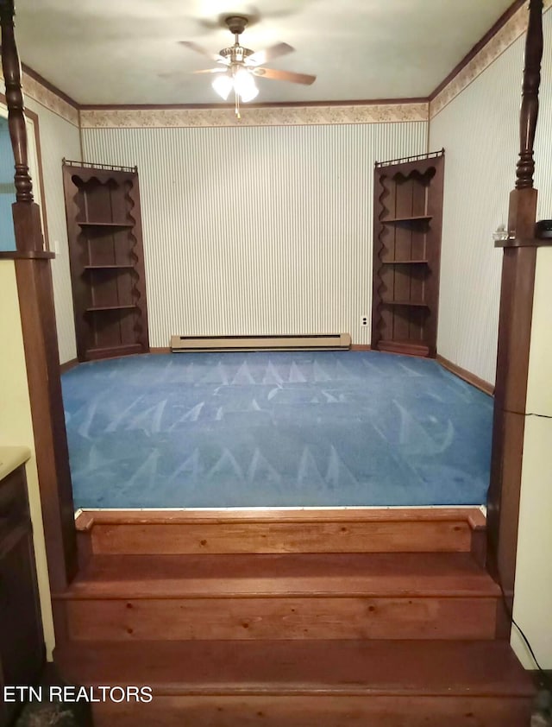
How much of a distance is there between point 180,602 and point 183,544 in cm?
22

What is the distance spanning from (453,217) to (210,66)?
95.6 inches

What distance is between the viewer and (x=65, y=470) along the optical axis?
189 centimetres

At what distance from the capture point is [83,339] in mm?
5082

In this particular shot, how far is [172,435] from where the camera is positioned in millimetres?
2887

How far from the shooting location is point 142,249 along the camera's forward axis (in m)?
5.38

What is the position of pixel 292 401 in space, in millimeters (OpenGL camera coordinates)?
(117, -261, -3531)

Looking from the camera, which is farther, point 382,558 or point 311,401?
point 311,401

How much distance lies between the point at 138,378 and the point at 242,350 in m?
1.47

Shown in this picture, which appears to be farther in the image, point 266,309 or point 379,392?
point 266,309

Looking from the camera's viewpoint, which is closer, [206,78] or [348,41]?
[348,41]

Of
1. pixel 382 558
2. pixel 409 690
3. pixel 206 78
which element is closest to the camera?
pixel 409 690

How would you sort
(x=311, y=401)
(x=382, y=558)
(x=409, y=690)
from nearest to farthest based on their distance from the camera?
(x=409, y=690) < (x=382, y=558) < (x=311, y=401)

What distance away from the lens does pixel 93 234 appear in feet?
17.2

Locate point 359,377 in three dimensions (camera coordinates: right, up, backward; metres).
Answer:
(0.69, -0.12, -4.21)

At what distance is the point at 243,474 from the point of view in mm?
2346

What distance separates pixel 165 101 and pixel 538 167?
3640 mm

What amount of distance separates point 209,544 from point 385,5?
3350mm

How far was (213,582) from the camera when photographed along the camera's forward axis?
6.15ft

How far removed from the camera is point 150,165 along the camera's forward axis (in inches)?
206

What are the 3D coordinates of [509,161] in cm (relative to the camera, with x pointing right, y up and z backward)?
(154, 133, -335)

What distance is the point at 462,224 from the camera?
4242mm

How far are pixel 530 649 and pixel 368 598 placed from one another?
62 centimetres
